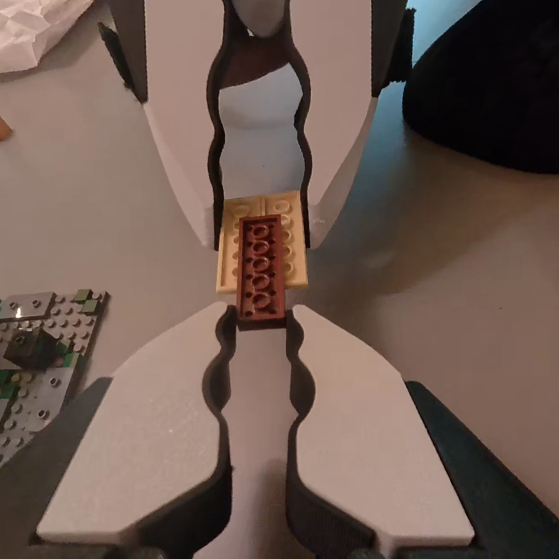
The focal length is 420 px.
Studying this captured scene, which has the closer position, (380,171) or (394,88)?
(380,171)

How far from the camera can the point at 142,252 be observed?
9.58 inches

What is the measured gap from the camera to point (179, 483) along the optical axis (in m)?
0.065

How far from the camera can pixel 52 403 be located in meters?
0.184

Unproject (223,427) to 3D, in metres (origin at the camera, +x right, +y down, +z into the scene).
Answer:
(-0.011, 0.030, 0.077)

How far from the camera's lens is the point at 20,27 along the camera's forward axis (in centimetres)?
42.1

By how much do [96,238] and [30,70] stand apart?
0.976 feet

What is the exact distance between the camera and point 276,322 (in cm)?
13.4

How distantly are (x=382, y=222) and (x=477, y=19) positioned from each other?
139mm

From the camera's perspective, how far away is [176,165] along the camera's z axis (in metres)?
0.156

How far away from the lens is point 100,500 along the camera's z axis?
61 millimetres

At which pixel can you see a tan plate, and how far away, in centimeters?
[231,248], 15.9 centimeters

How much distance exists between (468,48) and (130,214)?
21.3 cm

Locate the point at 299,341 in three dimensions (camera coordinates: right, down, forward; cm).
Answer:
(0.5, 1.8, 11.0)

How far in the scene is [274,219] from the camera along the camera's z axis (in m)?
0.161

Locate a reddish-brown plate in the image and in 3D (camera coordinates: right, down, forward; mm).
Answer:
(261,275), at (-7, 0, 145)

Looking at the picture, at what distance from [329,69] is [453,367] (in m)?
0.115

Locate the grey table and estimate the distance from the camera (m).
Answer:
(519, 353), 0.158 m
